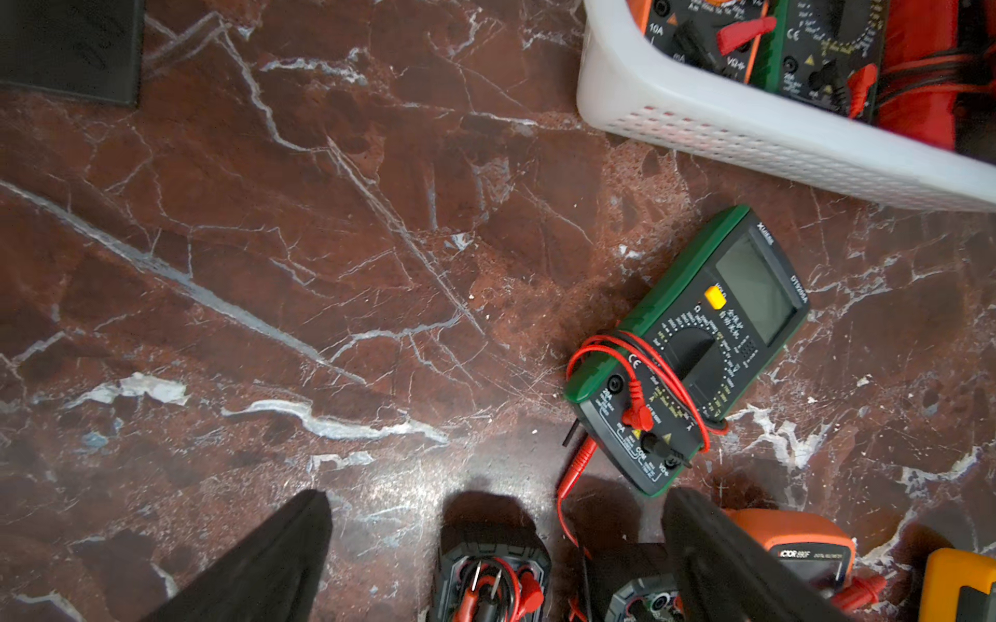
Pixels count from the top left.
Q: how far forward along the gripper's pointing direction is the dark green multimeter @ (724, 309) relative to the finger tips
A: 12.7cm.
Q: In this wrist-cam shot, is the orange-and-black multimeter @ (811, 545) on the left or the right side of the fingers?
A: Right.
Q: Tell me the distance from the viewpoint to the orange-and-black multimeter @ (811, 545).
A: 21.5cm.
